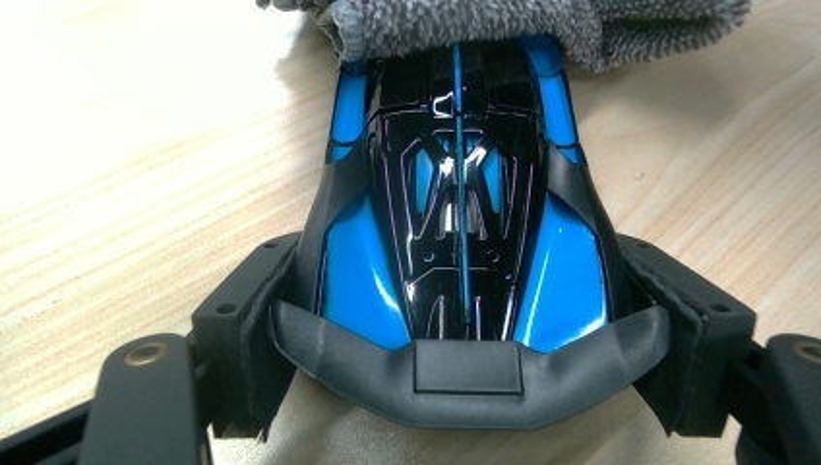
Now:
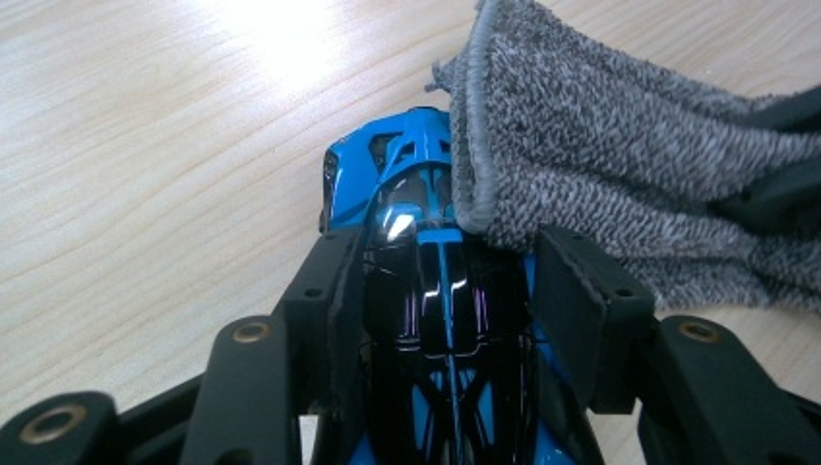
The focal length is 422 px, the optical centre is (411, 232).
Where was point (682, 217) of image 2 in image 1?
moved
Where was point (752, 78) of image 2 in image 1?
out of view
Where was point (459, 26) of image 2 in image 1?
out of view
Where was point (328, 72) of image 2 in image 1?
out of view
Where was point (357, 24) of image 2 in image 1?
out of view
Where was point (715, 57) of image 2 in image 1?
out of view
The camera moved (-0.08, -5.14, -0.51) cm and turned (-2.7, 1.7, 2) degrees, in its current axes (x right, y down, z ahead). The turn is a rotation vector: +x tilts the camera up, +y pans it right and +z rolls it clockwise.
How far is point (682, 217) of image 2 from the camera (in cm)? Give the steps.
Same point in image 1: it moved, so can't triangulate
Depth ≈ 11.9 cm
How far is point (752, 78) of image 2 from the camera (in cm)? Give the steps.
Same point in image 1: out of view, so can't triangulate
Depth ≈ 18.4 cm
